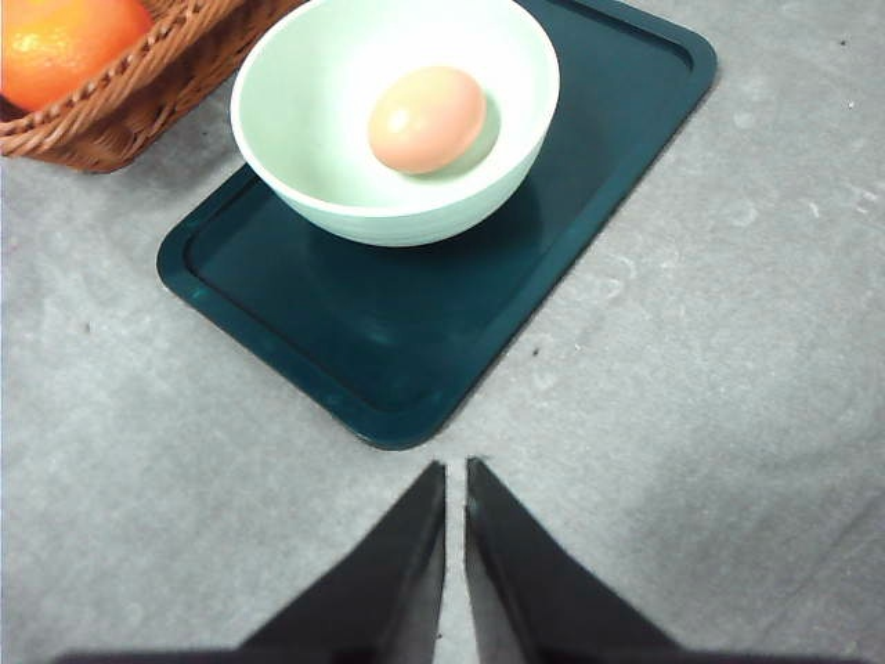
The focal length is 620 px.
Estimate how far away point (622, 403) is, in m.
0.255
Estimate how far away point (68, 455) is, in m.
0.263
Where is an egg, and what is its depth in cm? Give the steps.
Pixel: (425, 119)
Edges: (376, 157), (476, 82)
Apparent size = √((476 - 376)² + (157 - 82)²) = 125 px
Real size ≈ 5.6 cm
Distance from the camera = focal length · real size / apparent size = 620 · 5.6 / 125 = 27.8 cm
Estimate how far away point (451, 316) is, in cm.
27.5
